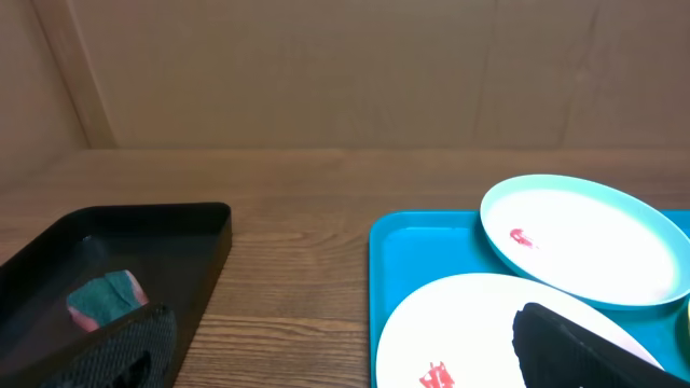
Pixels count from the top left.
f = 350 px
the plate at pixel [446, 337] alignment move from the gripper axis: right by 8 cm and down by 15 cm
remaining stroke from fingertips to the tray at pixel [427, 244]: 25 cm
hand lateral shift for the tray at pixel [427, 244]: right by 9 cm
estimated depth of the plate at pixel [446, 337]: 27 cm
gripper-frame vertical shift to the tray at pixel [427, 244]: down by 14 cm
